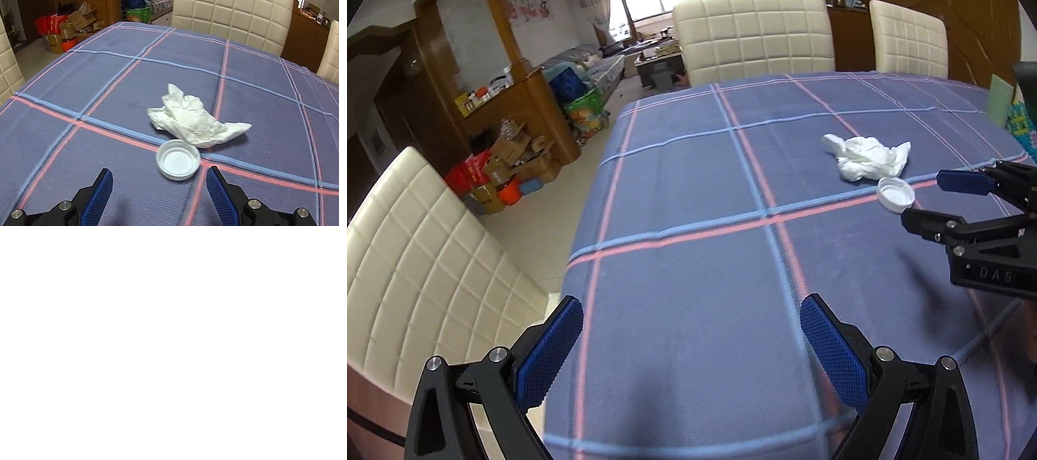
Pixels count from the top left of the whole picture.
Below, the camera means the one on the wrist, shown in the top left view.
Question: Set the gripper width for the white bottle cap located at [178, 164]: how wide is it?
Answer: roughly 4.0 cm

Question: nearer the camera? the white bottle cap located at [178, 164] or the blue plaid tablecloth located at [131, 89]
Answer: The white bottle cap, it seems.

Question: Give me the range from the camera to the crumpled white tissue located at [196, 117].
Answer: Somewhere near 17.1 cm.

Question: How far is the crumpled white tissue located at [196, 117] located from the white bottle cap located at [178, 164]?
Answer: Straight line: 4.8 cm.

